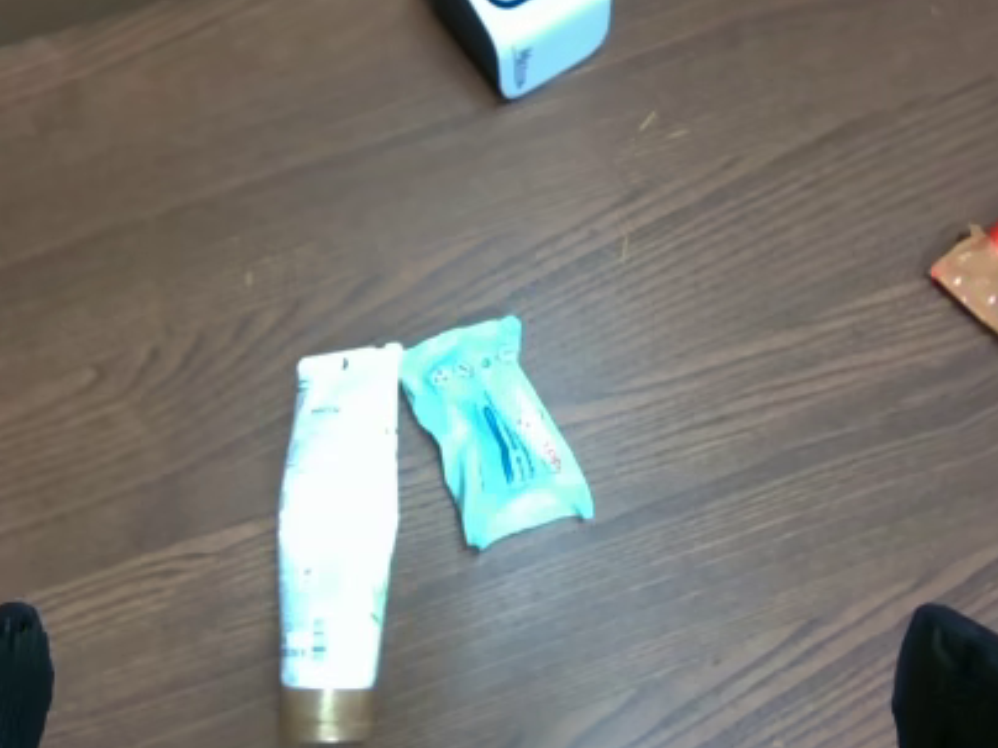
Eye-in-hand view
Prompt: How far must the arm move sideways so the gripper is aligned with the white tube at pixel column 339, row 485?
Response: 67 millimetres left

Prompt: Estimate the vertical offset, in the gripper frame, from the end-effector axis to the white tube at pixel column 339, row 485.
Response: 183 millimetres down

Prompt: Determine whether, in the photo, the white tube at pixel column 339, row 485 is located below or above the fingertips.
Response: above

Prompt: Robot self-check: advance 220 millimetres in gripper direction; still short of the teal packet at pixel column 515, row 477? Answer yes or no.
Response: yes

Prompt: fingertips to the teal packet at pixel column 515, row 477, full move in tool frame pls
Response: 31 millimetres right; 183 millimetres down; 309 millimetres forward

